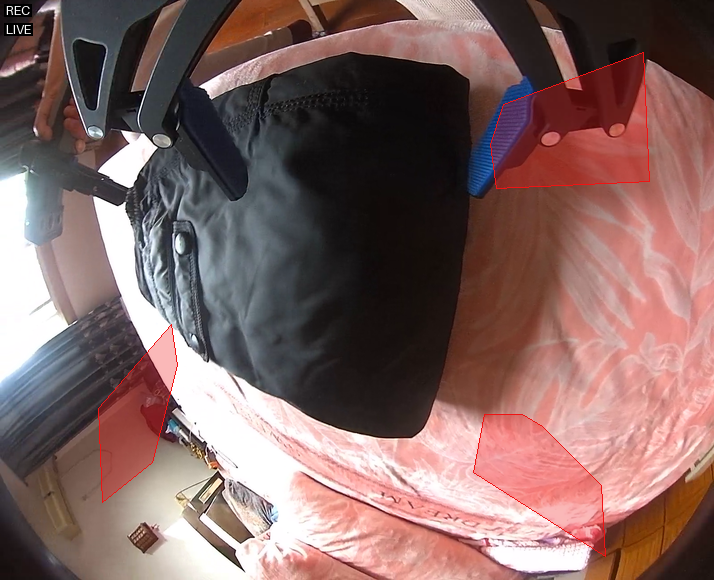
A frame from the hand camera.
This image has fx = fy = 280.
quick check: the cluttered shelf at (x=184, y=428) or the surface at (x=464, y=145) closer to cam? surface at (x=464, y=145)
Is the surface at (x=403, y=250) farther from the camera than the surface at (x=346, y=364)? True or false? False
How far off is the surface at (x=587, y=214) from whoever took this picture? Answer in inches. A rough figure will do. 5
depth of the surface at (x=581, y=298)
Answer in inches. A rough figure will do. 5
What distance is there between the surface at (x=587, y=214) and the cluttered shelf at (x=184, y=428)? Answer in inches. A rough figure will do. 89
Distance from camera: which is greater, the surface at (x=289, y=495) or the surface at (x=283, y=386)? surface at (x=289, y=495)
